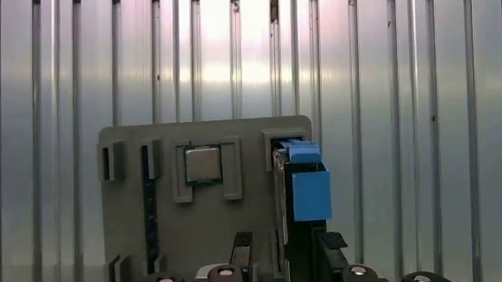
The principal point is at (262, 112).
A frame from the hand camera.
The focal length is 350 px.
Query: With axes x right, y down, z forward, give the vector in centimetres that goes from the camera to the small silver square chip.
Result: (-5.6, 4.7, 33.2)
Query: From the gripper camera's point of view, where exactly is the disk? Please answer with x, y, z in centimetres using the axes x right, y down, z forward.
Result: (2.1, 3.9, 19.1)
